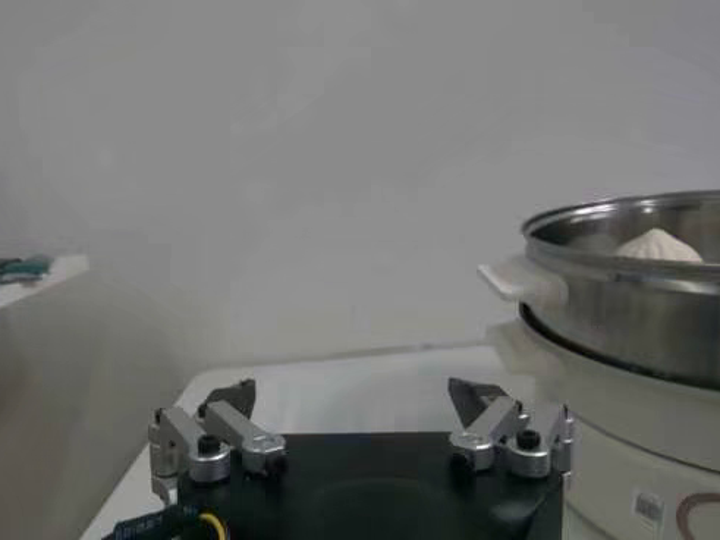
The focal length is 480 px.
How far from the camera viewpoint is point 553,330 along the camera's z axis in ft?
1.186

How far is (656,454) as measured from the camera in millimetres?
311

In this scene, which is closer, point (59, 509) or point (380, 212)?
point (380, 212)

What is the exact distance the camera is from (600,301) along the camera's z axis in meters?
0.311

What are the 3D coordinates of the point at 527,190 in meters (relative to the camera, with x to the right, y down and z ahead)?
(0.229, -0.110, 0.679)

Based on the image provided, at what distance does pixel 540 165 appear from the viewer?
0.670 meters

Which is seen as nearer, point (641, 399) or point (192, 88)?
point (641, 399)

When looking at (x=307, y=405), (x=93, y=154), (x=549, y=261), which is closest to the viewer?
(x=549, y=261)

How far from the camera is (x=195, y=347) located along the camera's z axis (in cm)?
72.9

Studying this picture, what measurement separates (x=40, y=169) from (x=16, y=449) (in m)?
0.476

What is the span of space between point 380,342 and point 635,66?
0.501 metres

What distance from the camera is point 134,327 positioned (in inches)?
28.29

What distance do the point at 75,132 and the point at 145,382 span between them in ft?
1.267

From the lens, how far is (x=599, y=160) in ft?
2.202

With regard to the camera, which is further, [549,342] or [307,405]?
[307,405]

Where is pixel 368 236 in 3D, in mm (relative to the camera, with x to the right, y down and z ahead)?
(11, -47, 691)

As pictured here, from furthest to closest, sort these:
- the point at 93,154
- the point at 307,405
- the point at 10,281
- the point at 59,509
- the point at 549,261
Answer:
1. the point at 59,509
2. the point at 93,154
3. the point at 307,405
4. the point at 10,281
5. the point at 549,261

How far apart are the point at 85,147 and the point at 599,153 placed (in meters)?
0.705

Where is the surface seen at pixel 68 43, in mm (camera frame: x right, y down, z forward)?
(-388, -301, 613)

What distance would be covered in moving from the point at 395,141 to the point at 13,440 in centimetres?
78.5

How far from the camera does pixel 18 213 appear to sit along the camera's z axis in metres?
0.668

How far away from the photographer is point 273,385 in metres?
0.660
